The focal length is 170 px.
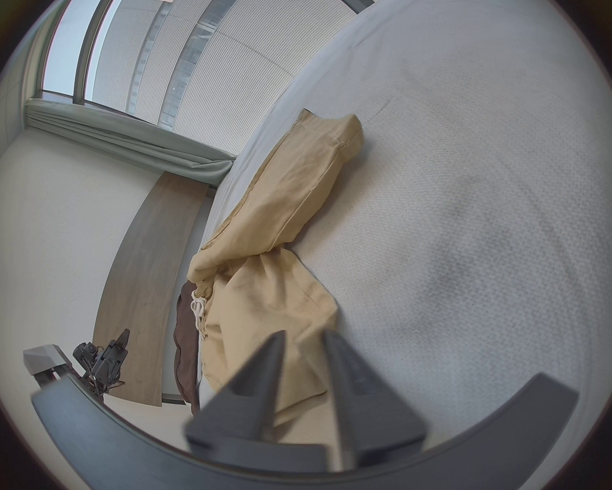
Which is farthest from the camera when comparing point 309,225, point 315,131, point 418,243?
point 315,131

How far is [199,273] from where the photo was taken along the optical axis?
270 mm

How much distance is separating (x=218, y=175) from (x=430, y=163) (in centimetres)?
133.8

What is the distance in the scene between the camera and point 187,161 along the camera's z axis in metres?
0.970

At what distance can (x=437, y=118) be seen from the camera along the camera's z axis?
0.075 meters

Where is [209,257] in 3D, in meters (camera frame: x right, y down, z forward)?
(-0.126, 0.017, 0.205)

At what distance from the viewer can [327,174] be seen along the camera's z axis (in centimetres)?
11.2

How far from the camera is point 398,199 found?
89mm

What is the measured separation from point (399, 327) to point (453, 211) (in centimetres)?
6.0

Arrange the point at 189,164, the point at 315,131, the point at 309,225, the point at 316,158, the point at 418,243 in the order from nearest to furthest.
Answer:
the point at 418,243
the point at 316,158
the point at 309,225
the point at 315,131
the point at 189,164

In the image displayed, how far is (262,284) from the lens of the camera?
0.501ft

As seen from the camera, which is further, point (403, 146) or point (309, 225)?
point (309, 225)

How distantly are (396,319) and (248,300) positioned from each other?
0.348 feet

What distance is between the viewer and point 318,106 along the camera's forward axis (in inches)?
9.21

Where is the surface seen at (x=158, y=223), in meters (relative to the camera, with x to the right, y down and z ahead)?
(-0.936, -0.134, 0.868)

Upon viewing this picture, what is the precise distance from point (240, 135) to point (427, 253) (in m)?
1.334

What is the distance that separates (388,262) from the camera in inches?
3.33

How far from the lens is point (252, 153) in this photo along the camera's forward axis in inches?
21.41

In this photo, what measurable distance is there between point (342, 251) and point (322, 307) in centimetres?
3.9

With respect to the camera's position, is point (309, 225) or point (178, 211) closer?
point (309, 225)

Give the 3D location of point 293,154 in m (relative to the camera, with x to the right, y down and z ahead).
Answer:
(-0.016, -0.117, 0.205)

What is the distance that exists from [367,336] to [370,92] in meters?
0.218

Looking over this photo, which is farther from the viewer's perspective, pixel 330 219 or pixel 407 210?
pixel 330 219
